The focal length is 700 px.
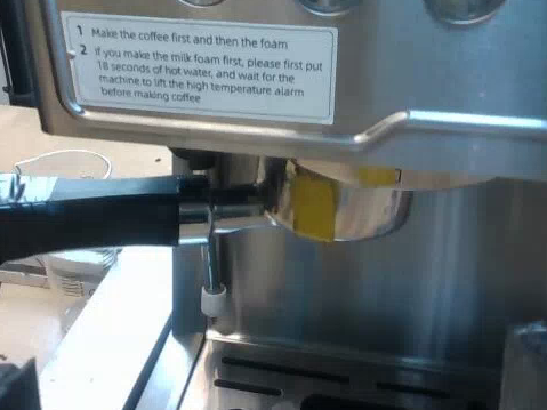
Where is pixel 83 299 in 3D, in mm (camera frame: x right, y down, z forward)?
(-119, 60, 436)

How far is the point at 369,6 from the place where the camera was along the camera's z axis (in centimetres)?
16.4

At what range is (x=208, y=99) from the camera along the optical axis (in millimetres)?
183

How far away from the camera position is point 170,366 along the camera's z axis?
1.176ft

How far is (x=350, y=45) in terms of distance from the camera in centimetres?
17.0

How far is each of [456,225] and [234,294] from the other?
0.382 ft

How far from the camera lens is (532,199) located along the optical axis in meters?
0.303

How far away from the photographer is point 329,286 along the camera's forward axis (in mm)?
346

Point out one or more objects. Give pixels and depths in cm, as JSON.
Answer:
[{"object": "thin steam pipe", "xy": [212, 259], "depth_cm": 34.2}, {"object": "metal cup", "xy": [363, 211], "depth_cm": 24.1}, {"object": "coffee machine", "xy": [455, 88], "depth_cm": 17.1}, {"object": "white label", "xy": [198, 65], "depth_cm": 17.9}, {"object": "handle", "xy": [89, 211], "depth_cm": 24.4}]

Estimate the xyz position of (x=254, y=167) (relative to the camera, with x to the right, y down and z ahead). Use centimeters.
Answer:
(-0.9, -1.7, 31.6)

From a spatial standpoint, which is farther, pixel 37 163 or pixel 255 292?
pixel 37 163

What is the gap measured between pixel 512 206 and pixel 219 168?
0.426ft

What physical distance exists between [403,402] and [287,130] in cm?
19.9

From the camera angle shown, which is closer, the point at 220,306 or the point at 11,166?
the point at 220,306

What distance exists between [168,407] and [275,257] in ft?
0.293

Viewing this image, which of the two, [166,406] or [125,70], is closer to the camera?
[125,70]

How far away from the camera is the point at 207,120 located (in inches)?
7.36

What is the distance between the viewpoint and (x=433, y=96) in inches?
6.82
